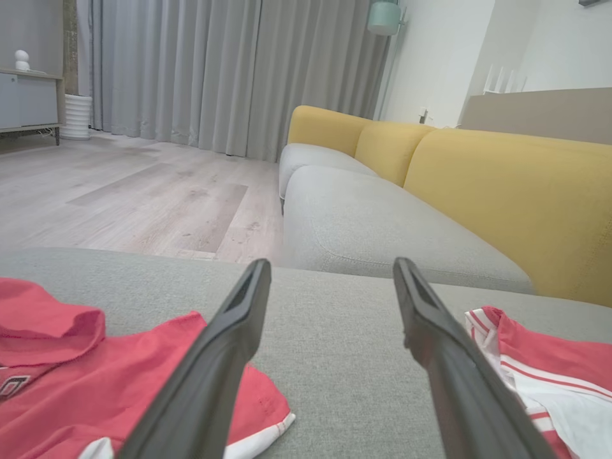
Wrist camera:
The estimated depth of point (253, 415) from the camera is nineteen centimetres.
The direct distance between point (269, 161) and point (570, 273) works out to three hundred eighteen centimetres.
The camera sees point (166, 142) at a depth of three hundred fifty centimetres.
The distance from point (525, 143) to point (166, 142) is three hundred forty-six centimetres.
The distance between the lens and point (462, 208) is one hundred nine centimetres.
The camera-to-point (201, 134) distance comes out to three hundred forty-eight centimetres.
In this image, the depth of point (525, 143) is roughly ninety centimetres.
